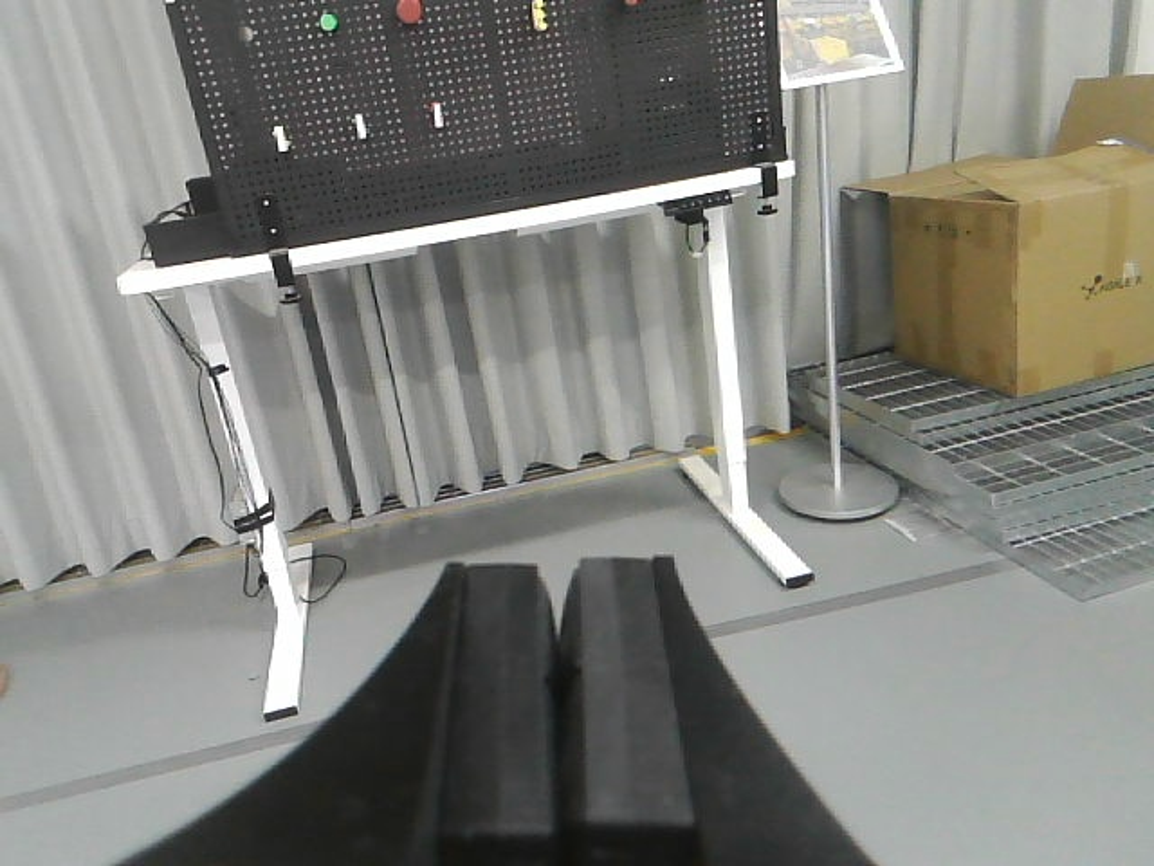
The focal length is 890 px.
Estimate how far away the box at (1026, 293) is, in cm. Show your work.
Real size ≈ 53.3 cm
Endpoints: (1020, 161), (1031, 391)
Apparent size = sqrt((1031 - 1020)^2 + (391 - 161)^2) = 230 px
Depth = focal length * real size / apparent size = 890 * 53.3 / 230 = 206.2 cm
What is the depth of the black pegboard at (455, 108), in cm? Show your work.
Real size ≈ 96.7 cm
Endpoints: (200, 127), (777, 86)
Apparent size = sqrt((777 - 200)^2 + (127 - 86)^2) = 578 px
Depth = focal length * real size / apparent size = 890 * 96.7 / 578 = 148.9 cm
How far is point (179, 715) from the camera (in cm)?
167.4
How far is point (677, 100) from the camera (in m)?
1.547
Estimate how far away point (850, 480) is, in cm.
214.5
